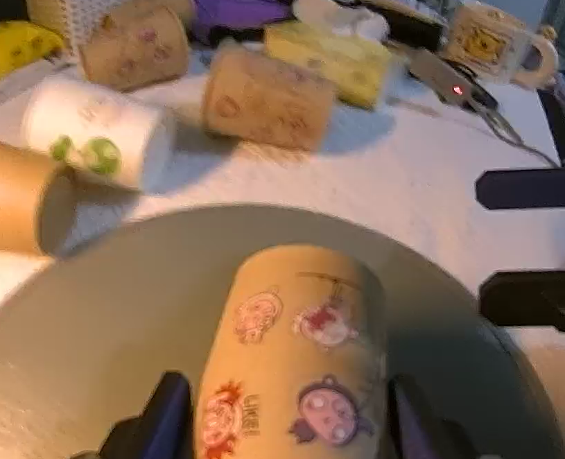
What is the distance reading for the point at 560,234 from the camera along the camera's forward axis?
0.28 meters

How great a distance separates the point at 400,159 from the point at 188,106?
0.17 metres

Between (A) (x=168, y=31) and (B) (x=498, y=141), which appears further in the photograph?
(B) (x=498, y=141)

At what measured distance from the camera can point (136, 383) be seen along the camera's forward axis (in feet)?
0.56

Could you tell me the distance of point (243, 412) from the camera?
86 millimetres

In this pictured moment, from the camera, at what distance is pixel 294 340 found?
3.91 inches

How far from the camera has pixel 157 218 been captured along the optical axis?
0.24m

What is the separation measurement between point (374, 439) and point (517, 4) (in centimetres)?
227.4

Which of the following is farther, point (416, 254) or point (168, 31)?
point (168, 31)

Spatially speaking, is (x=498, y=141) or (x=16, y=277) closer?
(x=16, y=277)

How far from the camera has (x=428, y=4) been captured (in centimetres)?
133.8

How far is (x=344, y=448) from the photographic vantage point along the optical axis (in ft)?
0.26

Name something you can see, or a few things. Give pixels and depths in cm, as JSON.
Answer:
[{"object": "round grey mat", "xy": [25, 356], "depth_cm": 17.2}]

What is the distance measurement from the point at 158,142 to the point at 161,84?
0.471 feet

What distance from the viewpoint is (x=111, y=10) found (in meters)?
0.37

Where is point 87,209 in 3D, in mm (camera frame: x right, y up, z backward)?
(-122, 15, -248)

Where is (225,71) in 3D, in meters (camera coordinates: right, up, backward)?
(-0.036, 0.102, -0.260)
